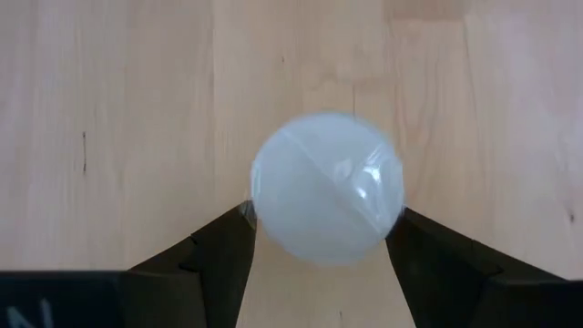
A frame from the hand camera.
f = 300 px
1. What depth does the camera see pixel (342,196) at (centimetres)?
9.0 centimeters
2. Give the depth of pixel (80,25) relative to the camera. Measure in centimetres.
15.2 centimeters
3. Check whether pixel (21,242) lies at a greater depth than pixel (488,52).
no
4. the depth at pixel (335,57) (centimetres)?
15.6 centimeters
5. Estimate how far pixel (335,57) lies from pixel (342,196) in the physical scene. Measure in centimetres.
9.4 centimeters
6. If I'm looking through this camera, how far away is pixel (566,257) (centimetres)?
14.7 centimeters
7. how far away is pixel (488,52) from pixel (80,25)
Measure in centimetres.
21.8 centimeters
